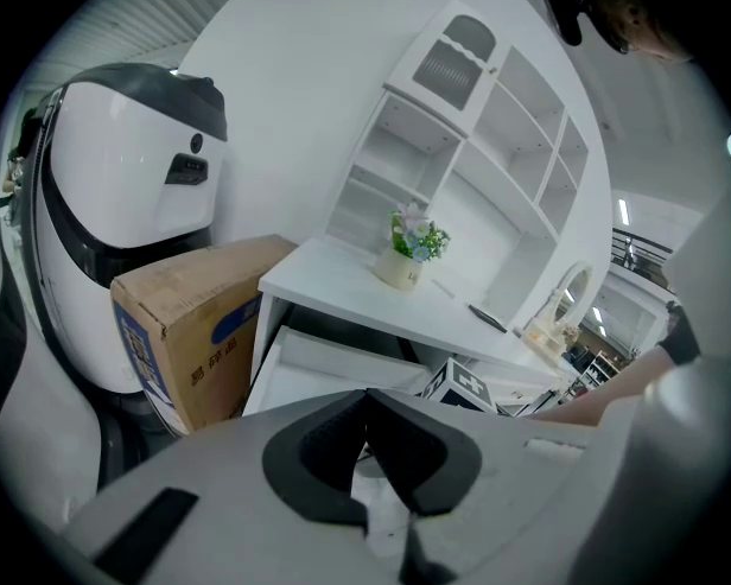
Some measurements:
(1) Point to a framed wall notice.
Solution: I don't see the framed wall notice anywhere in the frame.
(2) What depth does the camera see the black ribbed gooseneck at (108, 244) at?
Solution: I don't see the black ribbed gooseneck anywhere in the frame.
